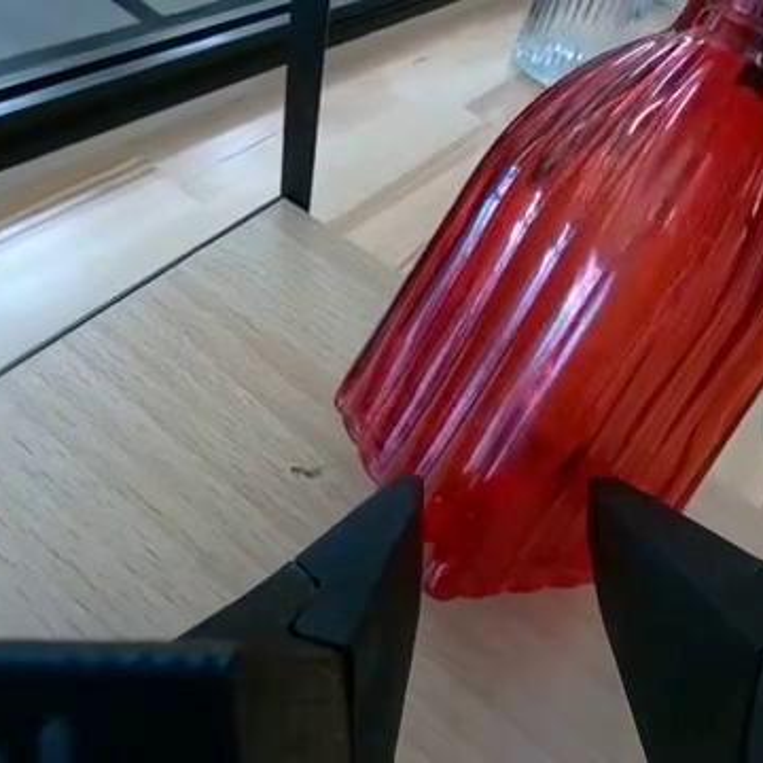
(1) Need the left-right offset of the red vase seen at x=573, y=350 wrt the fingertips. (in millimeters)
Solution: Right 8 mm
